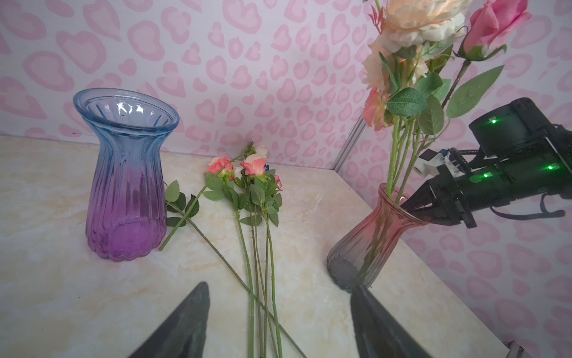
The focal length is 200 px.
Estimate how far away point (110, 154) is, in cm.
23.3
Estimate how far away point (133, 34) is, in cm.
43.4
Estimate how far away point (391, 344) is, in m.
0.06
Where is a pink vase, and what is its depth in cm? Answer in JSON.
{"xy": [358, 256], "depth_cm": 39.5}
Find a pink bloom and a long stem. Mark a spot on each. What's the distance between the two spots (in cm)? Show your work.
Pink bloom: at (255, 162), depth ≈ 54.8 cm
Long stem: at (171, 235), depth ≈ 35.5 cm
Difference in the image plane ≈ 18.5 cm
Depth difference = 54.8 - 35.5 = 19.3 cm
Distance = √(difference in the image plane² + depth difference²) = √(18.5² + 19.3²) = 26.7 cm
